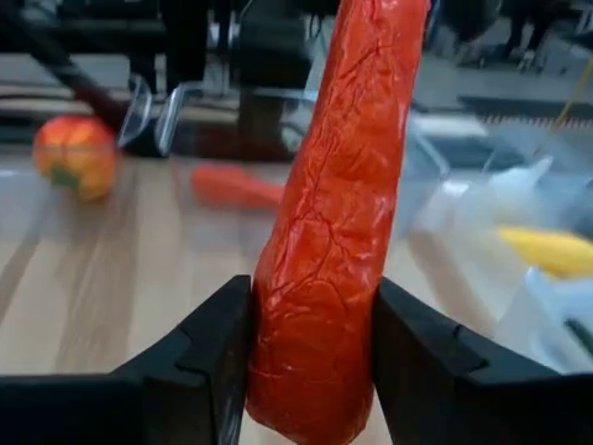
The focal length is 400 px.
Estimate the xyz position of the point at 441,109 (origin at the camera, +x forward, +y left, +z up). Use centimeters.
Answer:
(337.2, -117.1, 91.9)

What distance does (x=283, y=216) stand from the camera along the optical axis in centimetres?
10.0

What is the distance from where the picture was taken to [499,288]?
40.1 centimetres

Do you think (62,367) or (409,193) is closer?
(62,367)

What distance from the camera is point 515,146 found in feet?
1.981

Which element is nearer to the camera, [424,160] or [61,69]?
[424,160]

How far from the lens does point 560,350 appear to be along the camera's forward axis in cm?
25.9

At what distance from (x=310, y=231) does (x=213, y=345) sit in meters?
0.037

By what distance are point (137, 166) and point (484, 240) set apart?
0.395 metres

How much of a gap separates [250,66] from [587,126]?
4099 mm

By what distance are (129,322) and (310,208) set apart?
248 mm

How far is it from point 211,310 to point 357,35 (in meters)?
0.074

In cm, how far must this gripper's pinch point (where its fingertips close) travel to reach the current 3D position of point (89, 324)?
24.0

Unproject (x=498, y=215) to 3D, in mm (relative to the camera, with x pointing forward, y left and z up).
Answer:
(458, -220, 7)

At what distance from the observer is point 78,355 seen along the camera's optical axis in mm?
264

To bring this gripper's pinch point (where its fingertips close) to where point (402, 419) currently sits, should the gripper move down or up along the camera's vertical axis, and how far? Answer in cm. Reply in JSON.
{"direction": "down", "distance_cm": 1.9}

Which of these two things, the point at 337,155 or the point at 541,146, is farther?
the point at 541,146

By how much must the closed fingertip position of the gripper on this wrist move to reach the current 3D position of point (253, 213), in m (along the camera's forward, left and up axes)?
(0.313, 0.048, 0.029)

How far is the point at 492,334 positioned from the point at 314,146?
1.056ft

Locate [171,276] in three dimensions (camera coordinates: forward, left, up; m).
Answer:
(0.335, 0.107, -0.046)

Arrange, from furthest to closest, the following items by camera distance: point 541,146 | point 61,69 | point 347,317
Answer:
point 541,146 → point 61,69 → point 347,317

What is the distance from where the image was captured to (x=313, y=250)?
94mm

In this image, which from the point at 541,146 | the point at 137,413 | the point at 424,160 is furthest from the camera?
the point at 541,146

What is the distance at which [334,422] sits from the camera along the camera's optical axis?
91 millimetres

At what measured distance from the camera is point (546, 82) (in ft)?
14.845

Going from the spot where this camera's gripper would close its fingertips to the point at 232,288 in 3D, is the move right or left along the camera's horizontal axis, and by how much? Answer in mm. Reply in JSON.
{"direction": "left", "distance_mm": 17}

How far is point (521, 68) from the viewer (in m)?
4.845
